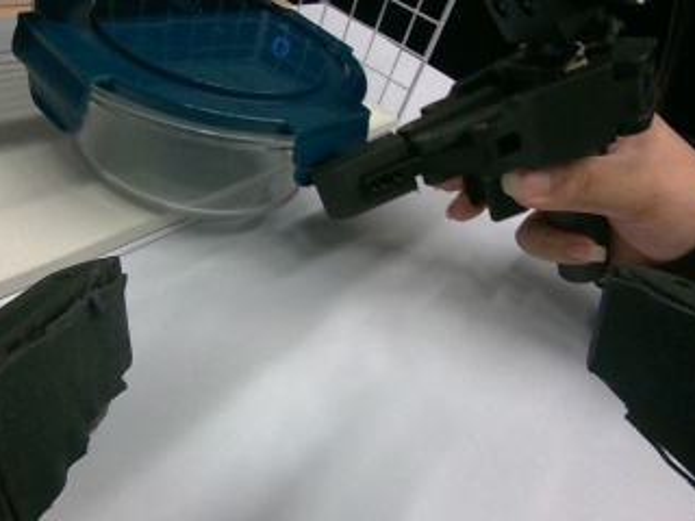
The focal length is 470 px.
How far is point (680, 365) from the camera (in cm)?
7.1
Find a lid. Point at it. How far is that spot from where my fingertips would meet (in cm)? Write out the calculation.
Where the fingertips would meet: at (355, 292), depth ~ 11.4 cm
Lid: at (285, 77), depth ~ 24.1 cm
Ahead = object depth - fingertip depth = 24.1 - 11.4 = 12.7 cm
Right of the fingertips ~ -2.5 cm
Down from the fingertips ~ -10.2 cm
Total distance = sqrt(ahead**2 + right**2 + down**2) = sqrt(12.7**2 + (-2.5)**2 + (-10.2)**2) = 16.5 cm
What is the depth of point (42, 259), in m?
0.187
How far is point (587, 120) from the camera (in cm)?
17.3
